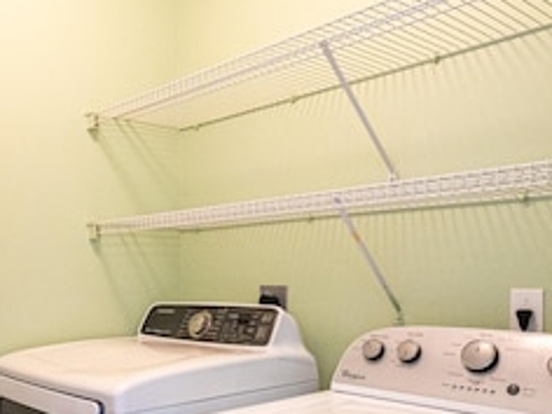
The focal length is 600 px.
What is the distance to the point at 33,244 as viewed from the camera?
1.95 metres

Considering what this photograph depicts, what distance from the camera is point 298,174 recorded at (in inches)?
82.3

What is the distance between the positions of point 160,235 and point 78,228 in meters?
0.39

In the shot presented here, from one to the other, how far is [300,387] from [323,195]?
0.58 meters

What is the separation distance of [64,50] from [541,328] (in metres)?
1.72

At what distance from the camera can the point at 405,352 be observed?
150cm

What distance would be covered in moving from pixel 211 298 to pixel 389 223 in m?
0.79

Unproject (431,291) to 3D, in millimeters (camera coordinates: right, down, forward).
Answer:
(401, 244, 1745)

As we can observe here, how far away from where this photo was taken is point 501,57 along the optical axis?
172cm

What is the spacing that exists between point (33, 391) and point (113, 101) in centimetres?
119

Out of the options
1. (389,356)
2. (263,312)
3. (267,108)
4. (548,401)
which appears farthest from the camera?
(267,108)

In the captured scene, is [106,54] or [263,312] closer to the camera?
[263,312]

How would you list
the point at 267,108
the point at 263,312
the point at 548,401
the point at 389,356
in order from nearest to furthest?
the point at 548,401, the point at 389,356, the point at 263,312, the point at 267,108

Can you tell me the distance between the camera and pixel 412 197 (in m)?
1.58

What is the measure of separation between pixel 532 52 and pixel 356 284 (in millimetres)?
725

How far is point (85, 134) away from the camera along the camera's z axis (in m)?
2.16

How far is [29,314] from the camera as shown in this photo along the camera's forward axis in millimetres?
1902

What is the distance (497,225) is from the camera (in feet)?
5.47

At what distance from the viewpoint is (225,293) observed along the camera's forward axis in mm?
2260

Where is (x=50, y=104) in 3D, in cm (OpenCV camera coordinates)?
(-81, -36, 206)

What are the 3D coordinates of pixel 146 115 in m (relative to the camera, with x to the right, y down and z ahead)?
(-0.51, -0.34, 2.31)

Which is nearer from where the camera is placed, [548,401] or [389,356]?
[548,401]

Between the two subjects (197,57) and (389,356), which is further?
(197,57)
